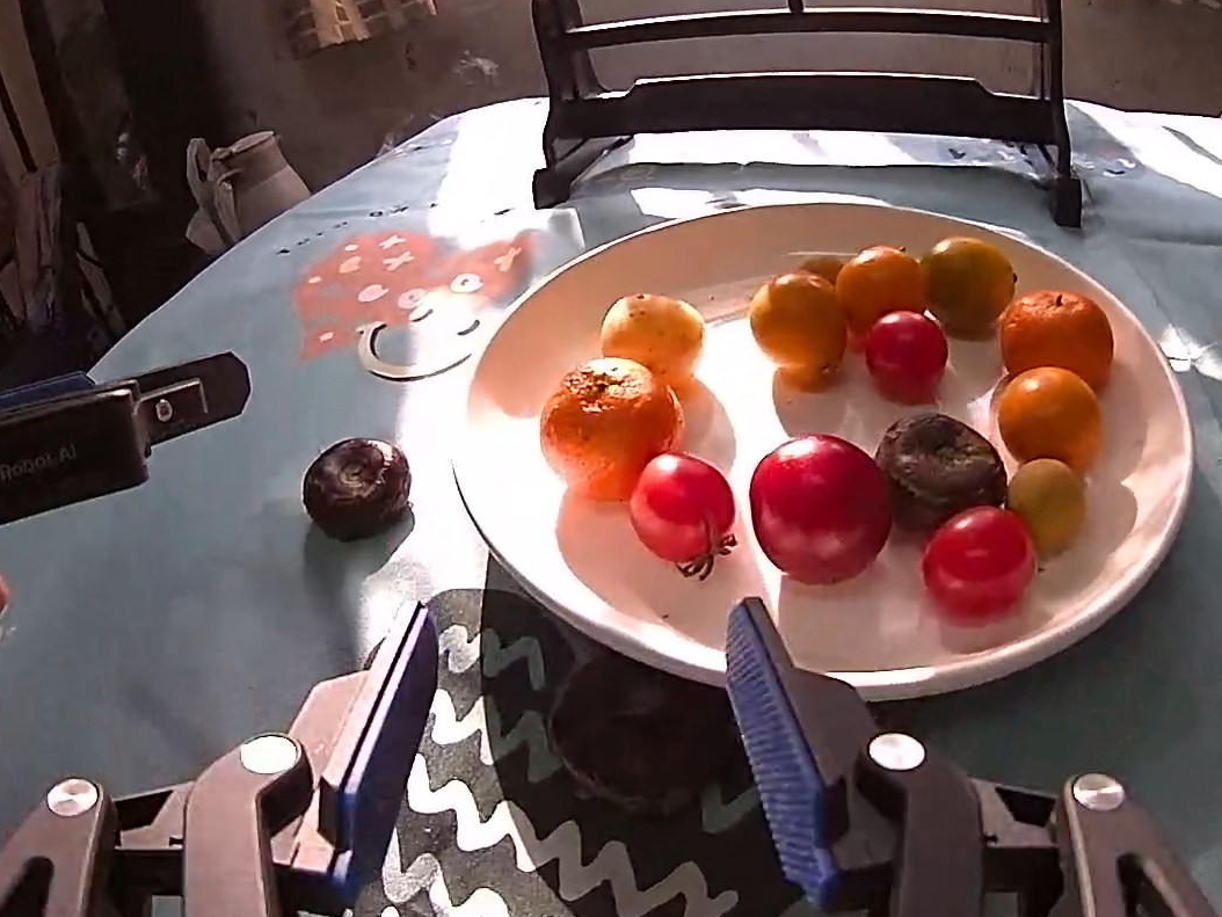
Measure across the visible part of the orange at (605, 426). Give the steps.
Real size ≈ 4.2 cm
Endpoints: (560, 477), (652, 374)
Size in pixels = √((652 − 560)² + (477 − 374)²) = 138 px
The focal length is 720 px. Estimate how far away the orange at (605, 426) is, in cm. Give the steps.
Distance = focal length × real size / size in pixels = 720 × 4.2 / 138 = 21.9 cm
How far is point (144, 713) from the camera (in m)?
0.206
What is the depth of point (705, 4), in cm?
93.7
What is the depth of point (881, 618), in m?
0.176
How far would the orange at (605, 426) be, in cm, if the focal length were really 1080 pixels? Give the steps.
Distance = focal length × real size / size in pixels = 1080 × 4.2 / 138 = 32.9 cm
